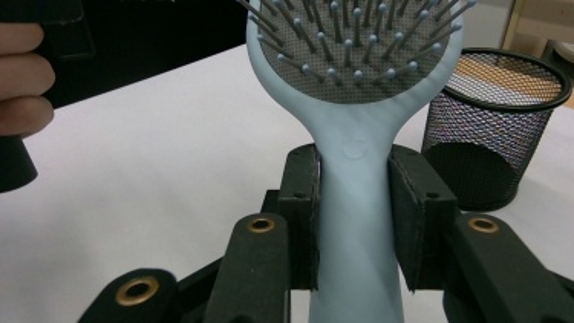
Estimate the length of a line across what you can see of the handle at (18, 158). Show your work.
True size ~ 2.7 cm
Opposite edges: (18, 137), (18, 187)
Size in the image = 187 - 137 = 50 px
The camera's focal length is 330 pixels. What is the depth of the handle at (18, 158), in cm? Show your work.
Depth = focal length * true size / size in the image = 330 * 2.7 / 50 = 17.8 cm
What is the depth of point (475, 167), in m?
0.24
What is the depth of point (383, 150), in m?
0.09
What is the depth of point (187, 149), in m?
0.34
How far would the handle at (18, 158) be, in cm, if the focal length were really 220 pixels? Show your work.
Depth = focal length * true size / size in the image = 220 * 2.7 / 50 = 11.9 cm
